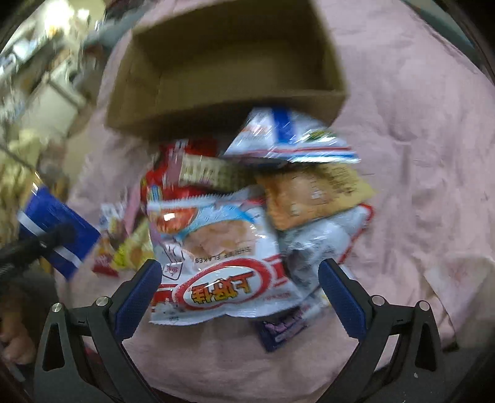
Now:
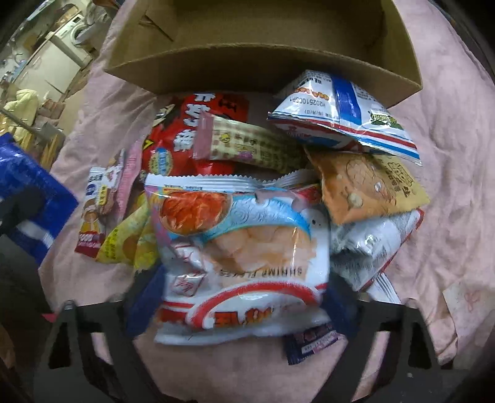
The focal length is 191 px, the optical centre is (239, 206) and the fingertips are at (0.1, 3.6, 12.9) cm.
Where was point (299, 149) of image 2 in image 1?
[252, 175]
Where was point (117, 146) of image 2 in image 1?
[121, 187]
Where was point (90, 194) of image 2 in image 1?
[103, 225]
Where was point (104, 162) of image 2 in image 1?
[112, 200]
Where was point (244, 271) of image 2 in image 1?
[211, 256]
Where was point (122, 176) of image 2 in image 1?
[128, 210]
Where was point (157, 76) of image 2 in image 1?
[146, 129]
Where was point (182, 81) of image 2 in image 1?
[165, 131]
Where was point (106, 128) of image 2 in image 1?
[110, 172]
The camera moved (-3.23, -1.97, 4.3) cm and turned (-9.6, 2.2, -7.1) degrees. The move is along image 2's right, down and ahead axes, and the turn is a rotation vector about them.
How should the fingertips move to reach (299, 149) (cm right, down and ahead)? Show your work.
In image 1: (252, 175)
Lens distortion: too large to triangulate
Estimated depth ≈ 14.0 cm
Right of the camera ≈ 4.7 cm
Down from the camera ≈ -4.5 cm
From the fingertips = (right, down, depth) − fingertips = (4.7, -4.5, 14.0) − (0.1, 3.6, 12.9) = (4.6, -8.1, 1.1) cm
Would the fingertips close on that exact spot? no
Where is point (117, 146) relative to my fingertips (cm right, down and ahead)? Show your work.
In image 1: (121, 187)
Lens distortion: too large to triangulate
Estimated depth ≈ 18.5 cm
Right of the camera ≈ -14.6 cm
Down from the camera ≈ -7.1 cm
From the fingertips = (right, down, depth) − fingertips = (-14.6, -7.1, 18.5) − (0.1, 3.6, 12.9) = (-14.7, -10.7, 5.6) cm
Would the fingertips close on that exact spot? no
